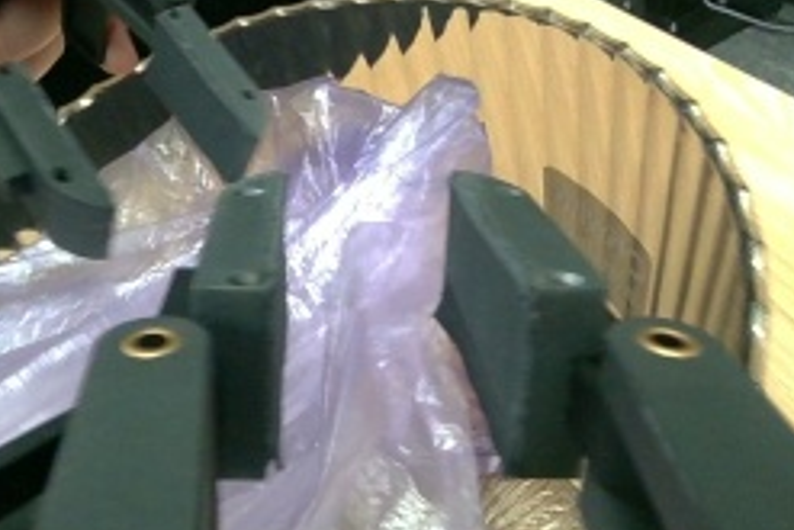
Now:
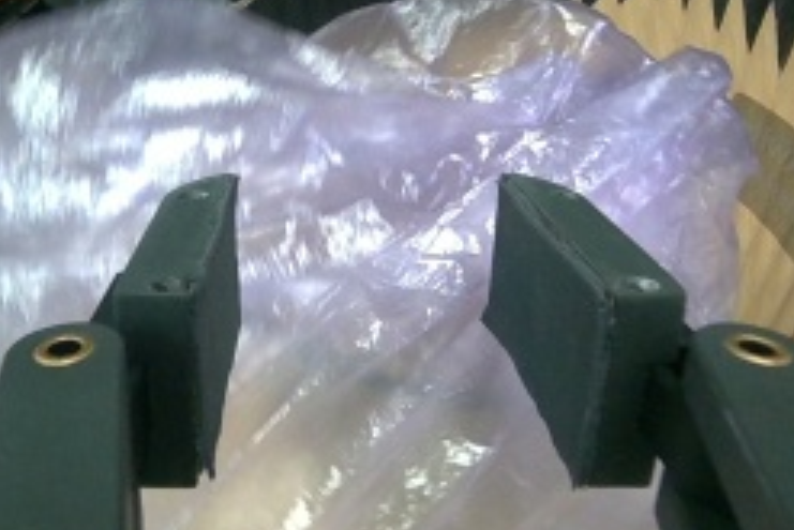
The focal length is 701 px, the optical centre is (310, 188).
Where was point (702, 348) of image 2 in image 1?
on the gripper
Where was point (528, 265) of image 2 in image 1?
on the gripper
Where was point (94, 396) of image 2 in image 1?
on the gripper
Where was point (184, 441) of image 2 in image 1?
on the gripper
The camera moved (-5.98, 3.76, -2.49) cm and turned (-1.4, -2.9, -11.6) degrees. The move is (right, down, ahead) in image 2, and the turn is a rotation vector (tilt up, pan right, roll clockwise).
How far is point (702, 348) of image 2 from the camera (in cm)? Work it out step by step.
In image 1: it moves with the camera, so can't triangulate
Estimated depth ≈ 6.9 cm
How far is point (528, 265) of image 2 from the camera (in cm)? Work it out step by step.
In image 1: it moves with the camera, so can't triangulate
Estimated depth ≈ 9.2 cm
